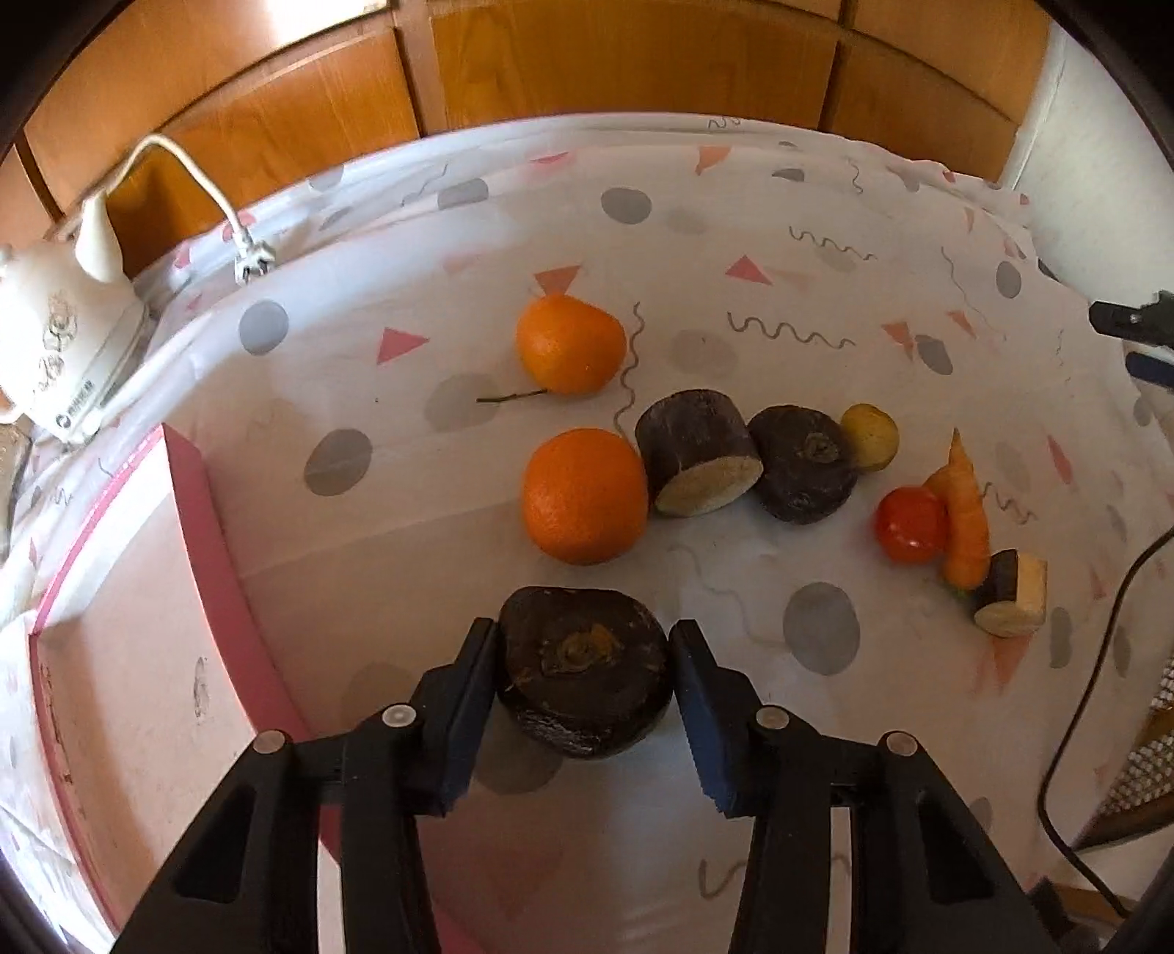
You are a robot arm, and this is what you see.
The breadth of the dark brown root chunk is about 4.0 centimeters.
Weighing the red tomato against the dark brown root chunk for camera distance, the nearer is the dark brown root chunk.
Between the small yellow potato and the carrot, the lens is nearest to the carrot.
